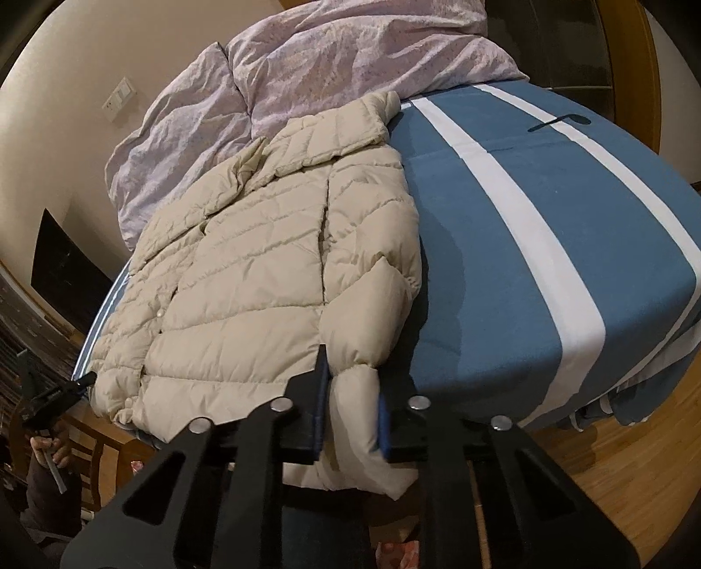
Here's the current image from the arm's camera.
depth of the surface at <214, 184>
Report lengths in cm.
34.2 cm

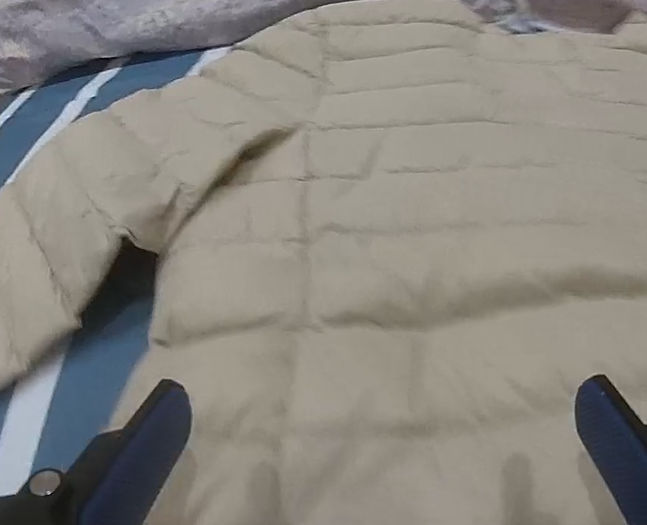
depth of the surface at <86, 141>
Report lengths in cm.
26.9 cm

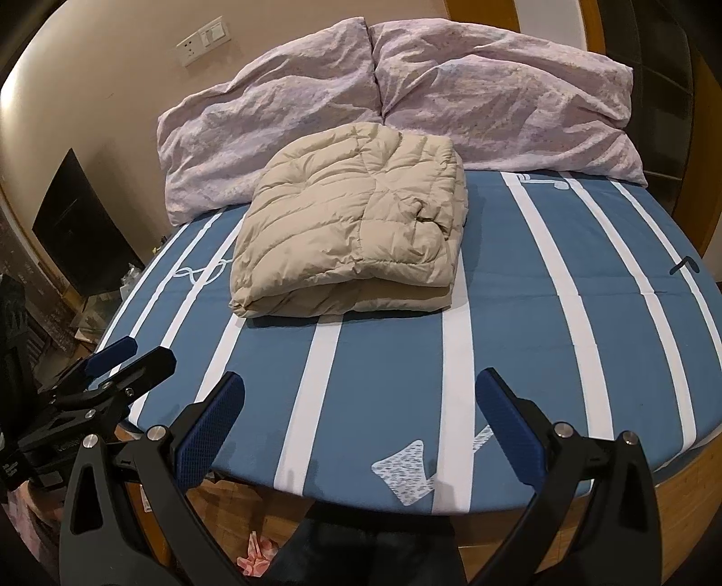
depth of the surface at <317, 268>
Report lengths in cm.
25.0 cm

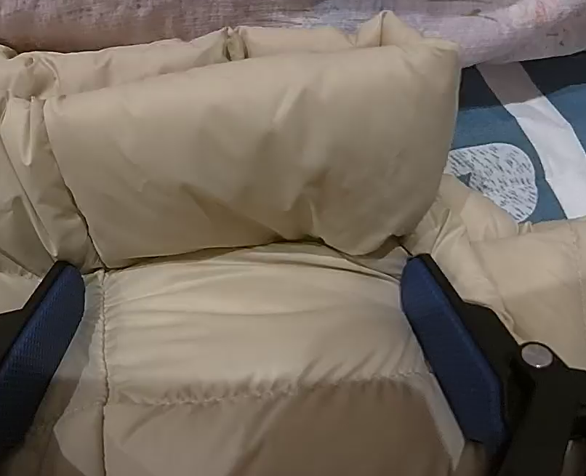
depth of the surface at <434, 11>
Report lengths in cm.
13.0 cm

